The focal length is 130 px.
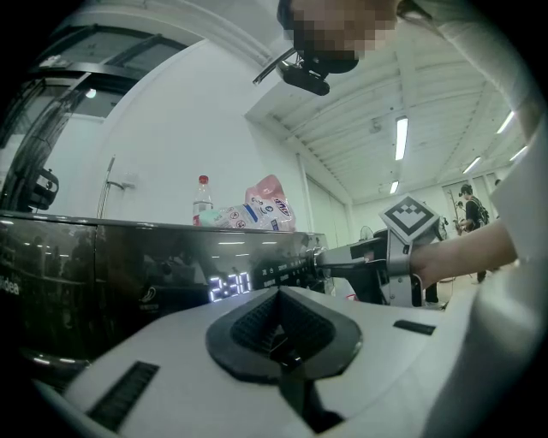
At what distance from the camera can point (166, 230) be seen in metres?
0.070

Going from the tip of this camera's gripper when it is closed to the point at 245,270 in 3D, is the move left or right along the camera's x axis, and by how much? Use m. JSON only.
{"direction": "left", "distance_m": 0.037}

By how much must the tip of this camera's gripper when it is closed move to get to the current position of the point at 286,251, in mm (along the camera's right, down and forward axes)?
(5, -16, 47)

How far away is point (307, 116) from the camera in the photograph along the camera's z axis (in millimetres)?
1590

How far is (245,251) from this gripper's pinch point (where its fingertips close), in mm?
46

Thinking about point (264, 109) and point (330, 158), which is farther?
point (330, 158)

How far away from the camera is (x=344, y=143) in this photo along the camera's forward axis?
2.110m

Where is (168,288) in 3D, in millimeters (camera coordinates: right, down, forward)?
(-66, 41, 60)

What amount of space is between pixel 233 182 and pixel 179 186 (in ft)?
1.415

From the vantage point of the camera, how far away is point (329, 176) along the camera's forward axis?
307.0 centimetres

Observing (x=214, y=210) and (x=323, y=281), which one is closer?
(x=323, y=281)

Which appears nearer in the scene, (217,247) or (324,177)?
(217,247)

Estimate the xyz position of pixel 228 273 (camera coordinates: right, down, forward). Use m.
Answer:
(-0.043, 0.047, 0.108)

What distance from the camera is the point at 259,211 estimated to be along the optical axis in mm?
283

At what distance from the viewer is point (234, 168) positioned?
1052 millimetres

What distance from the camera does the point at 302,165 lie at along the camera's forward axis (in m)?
2.135

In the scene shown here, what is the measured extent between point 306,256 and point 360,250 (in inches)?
3.17

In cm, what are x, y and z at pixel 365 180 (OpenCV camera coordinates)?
(283.4, -132.7, 349.1)

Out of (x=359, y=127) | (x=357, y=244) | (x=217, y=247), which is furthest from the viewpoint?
(x=359, y=127)

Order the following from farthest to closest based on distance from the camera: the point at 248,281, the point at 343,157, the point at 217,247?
the point at 343,157 → the point at 248,281 → the point at 217,247

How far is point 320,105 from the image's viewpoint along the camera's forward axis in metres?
1.386

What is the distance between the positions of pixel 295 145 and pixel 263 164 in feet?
3.523

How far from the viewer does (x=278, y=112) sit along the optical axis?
1.521 meters

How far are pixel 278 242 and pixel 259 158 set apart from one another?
55.70 inches

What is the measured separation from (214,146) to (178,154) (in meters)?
0.324

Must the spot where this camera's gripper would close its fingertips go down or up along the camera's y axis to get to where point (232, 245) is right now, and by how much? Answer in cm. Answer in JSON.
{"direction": "up", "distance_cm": 3.1}

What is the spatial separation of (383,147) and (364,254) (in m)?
3.357
